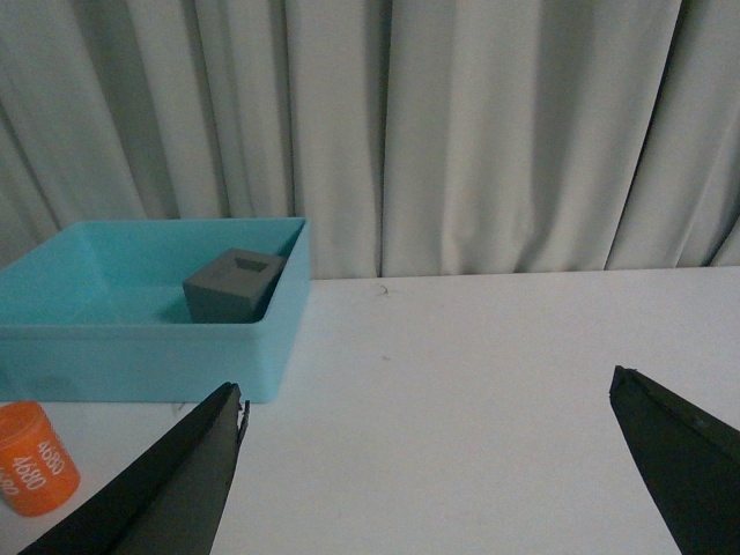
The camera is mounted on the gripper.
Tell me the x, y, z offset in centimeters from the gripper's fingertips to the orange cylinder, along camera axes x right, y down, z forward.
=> (-26.3, 12.7, 25.1)
